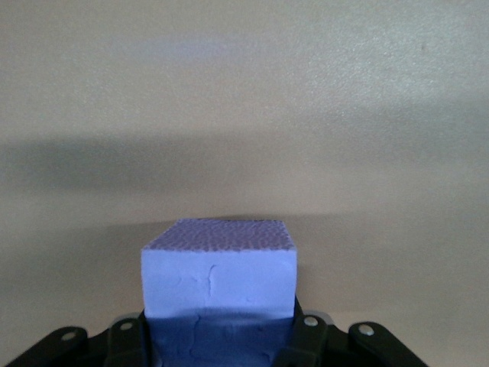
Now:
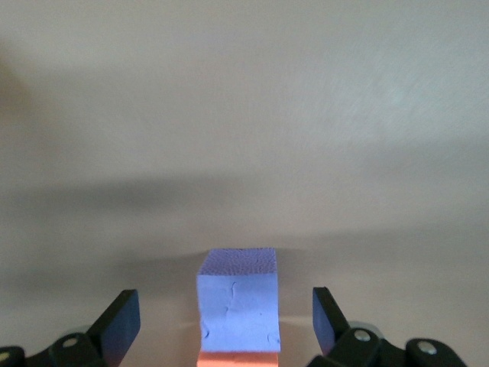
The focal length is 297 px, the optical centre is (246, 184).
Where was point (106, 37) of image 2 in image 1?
out of view
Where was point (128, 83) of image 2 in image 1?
out of view
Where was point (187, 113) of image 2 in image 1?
out of view
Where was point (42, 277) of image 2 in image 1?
out of view
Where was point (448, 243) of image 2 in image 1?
out of view
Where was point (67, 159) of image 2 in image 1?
out of view
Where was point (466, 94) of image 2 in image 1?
out of view
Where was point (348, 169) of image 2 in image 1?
[422, 89]
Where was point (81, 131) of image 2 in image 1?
out of view
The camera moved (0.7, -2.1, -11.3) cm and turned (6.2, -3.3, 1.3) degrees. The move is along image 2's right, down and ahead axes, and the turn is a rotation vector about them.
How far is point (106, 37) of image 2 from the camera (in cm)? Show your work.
Match in image 1: out of view, so can't triangulate
Depth by eye ≈ 26.1 cm
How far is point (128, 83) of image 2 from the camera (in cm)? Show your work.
Match in image 1: out of view, so can't triangulate
Depth by eye ≈ 26.5 cm
